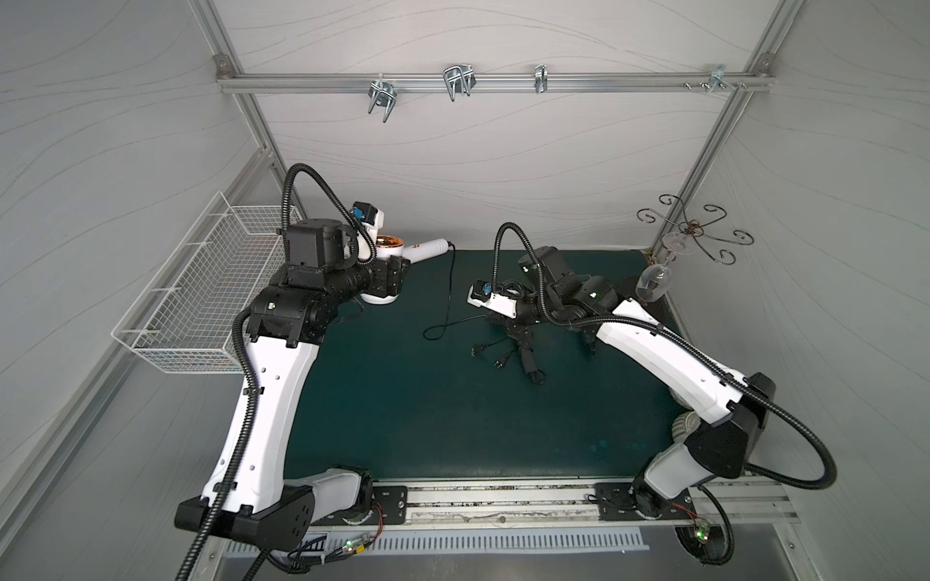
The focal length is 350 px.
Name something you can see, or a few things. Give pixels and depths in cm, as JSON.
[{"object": "grey dryer black cord", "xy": [500, 364], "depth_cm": 95.5}, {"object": "white dryer black cord", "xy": [424, 419], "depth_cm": 86.0}, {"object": "black ornate jewelry stand", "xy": [688, 237], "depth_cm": 85.2}, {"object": "aluminium top rail", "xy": [763, 82], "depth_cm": 80.4}, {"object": "white slotted cable duct", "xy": [380, 542], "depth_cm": 71.0}]
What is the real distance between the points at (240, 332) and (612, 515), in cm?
77.0
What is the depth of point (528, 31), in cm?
76.6
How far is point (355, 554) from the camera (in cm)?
69.0
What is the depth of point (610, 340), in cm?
50.8
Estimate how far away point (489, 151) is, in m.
1.004
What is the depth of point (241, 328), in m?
0.408
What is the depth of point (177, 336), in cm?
63.3
